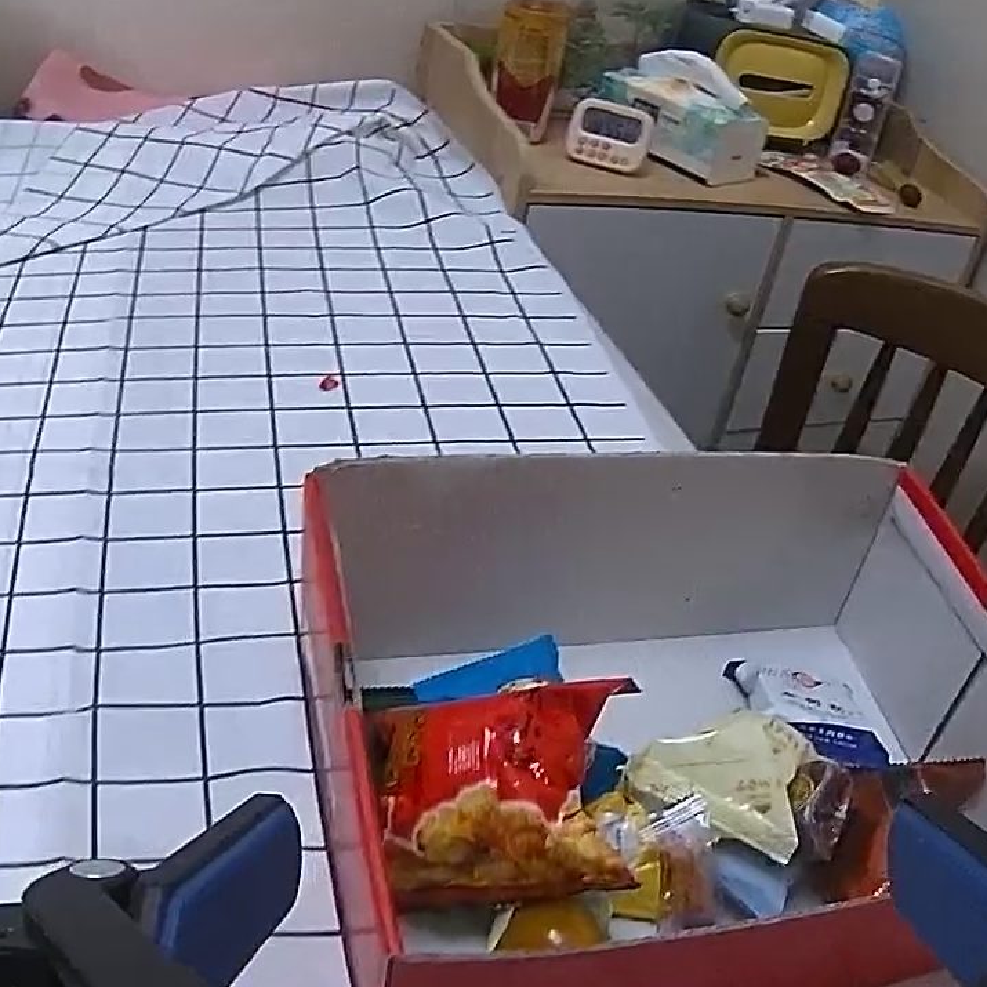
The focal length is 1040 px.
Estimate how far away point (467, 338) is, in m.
0.698
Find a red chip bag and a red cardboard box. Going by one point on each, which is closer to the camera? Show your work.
Red chip bag: pixel (479, 777), depth ≈ 33.6 cm
Red cardboard box: pixel (663, 566), depth ≈ 48.0 cm
Compare the depths: 33.6 < 48.0
Closer: red chip bag
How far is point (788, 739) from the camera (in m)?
0.393
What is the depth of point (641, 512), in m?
0.454
